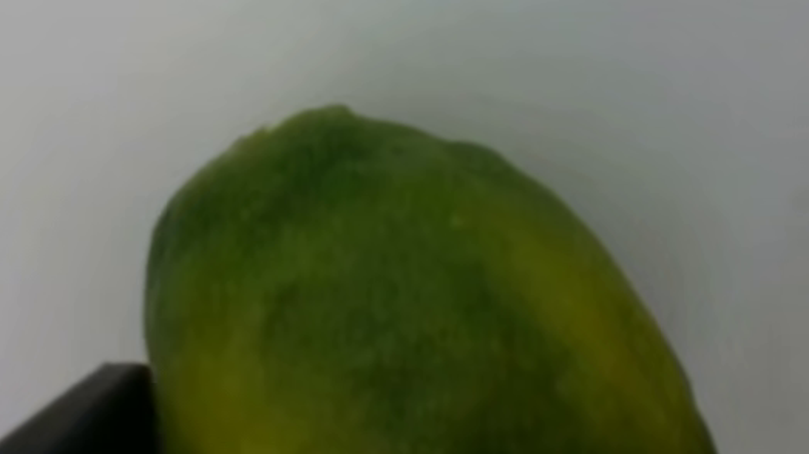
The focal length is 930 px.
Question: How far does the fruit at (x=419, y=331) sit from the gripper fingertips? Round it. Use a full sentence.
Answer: Right now, the fruit at (x=419, y=331) is 0.03 meters from the gripper tips.

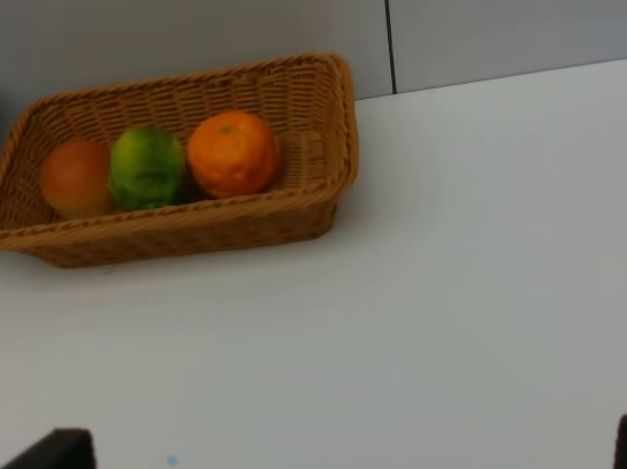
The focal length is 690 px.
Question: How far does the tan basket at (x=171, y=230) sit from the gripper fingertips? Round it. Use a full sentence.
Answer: Right now, the tan basket at (x=171, y=230) is 0.41 meters from the gripper tips.

